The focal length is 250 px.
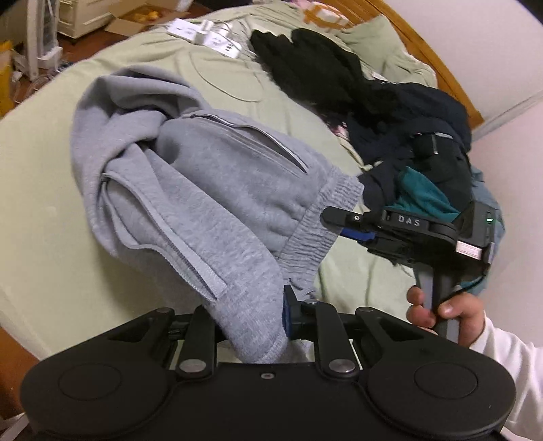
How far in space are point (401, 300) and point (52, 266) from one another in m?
0.755

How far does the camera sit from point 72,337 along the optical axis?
0.232m

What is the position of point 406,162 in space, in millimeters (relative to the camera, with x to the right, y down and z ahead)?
(421, -224, 667)

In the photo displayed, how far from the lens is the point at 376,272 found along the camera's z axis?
0.575 metres

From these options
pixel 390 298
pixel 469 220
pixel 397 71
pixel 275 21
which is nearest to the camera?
pixel 469 220

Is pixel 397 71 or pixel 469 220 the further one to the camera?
pixel 397 71

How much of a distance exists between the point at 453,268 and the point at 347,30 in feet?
5.273

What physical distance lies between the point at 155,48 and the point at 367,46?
50.35 inches

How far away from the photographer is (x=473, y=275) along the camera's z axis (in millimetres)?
184

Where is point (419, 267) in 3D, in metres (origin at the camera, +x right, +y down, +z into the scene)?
(0.151, 0.032, 0.220)

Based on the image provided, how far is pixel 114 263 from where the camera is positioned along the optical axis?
0.295 metres

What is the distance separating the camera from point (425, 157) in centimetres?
63.2

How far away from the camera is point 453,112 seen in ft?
2.027

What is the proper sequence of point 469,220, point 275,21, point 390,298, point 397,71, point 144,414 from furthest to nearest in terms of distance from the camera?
point 397,71, point 275,21, point 390,298, point 469,220, point 144,414

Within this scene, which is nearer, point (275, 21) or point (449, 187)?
point (449, 187)

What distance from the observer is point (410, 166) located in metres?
0.666

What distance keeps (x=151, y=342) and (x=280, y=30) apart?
3.689 ft

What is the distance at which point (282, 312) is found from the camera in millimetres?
109

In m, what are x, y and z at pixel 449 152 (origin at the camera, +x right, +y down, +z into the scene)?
(0.546, -0.251, 0.588)

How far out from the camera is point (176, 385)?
52 mm

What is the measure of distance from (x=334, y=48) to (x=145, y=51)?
0.540 metres

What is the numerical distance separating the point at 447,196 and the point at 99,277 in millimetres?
852

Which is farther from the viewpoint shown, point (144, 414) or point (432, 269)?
point (432, 269)
